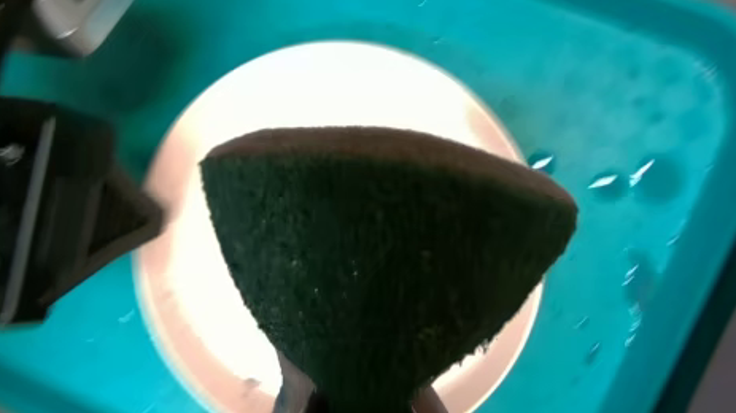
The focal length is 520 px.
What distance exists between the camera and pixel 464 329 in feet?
0.250

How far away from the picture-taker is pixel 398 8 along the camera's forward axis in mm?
241

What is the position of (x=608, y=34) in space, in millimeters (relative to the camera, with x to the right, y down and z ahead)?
(104, -75, 229)

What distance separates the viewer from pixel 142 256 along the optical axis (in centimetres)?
26.2

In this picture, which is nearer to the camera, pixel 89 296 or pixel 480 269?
pixel 480 269

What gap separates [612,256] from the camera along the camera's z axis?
232 mm

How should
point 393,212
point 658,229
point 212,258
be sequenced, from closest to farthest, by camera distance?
point 393,212 → point 658,229 → point 212,258

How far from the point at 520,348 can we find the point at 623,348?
0.150 feet

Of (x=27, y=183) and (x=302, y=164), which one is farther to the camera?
(x=27, y=183)

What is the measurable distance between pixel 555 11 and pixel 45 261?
0.222 meters

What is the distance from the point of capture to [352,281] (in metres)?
0.073

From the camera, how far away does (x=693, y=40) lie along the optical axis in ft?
0.728

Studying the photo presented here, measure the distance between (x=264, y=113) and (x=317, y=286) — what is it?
0.625 ft

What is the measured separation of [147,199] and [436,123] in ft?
0.447

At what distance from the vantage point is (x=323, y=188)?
0.073 m

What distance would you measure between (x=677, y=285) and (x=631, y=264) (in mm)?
20

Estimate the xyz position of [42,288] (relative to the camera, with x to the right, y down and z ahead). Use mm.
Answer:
(-99, 25, 153)

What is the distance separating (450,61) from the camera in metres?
0.239

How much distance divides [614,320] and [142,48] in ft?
0.858

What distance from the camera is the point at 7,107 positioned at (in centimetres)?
15.2

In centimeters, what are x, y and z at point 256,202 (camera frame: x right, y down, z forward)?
(-1.7, -0.1, 7.7)

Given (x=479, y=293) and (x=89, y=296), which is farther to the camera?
(x=89, y=296)

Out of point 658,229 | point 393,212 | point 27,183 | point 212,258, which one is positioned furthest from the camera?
point 212,258
